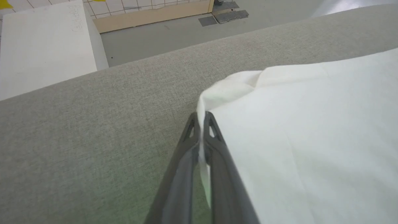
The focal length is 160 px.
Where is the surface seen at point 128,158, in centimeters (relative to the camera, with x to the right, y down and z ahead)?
(-5.2, 3.5, 12.0)

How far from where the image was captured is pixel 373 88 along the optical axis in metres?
0.181

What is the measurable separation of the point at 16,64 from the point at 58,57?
102 millimetres

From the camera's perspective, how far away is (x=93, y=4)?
481 millimetres

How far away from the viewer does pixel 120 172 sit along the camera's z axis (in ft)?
0.380

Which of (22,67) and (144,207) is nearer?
(144,207)

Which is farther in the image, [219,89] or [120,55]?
[120,55]

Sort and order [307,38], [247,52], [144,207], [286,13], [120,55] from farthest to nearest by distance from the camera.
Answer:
[286,13], [120,55], [307,38], [247,52], [144,207]

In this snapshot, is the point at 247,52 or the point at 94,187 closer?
the point at 94,187

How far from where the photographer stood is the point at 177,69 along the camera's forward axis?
16.2 cm

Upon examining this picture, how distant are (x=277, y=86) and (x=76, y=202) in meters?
0.193

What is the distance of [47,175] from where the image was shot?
4.31 inches

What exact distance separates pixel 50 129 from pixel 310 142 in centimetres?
21.7

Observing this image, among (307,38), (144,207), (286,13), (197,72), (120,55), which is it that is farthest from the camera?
(286,13)

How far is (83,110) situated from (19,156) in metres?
0.054

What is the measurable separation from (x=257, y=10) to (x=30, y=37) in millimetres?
875

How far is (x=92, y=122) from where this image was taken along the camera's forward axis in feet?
0.424

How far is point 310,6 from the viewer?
843mm

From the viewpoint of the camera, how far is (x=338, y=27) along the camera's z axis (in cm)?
23.4

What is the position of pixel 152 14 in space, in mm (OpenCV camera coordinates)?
(-180, -377, 601)

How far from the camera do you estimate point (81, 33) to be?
16.30 inches

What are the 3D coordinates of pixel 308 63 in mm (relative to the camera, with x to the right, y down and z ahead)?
(126, -57, 186)

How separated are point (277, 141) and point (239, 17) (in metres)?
0.758
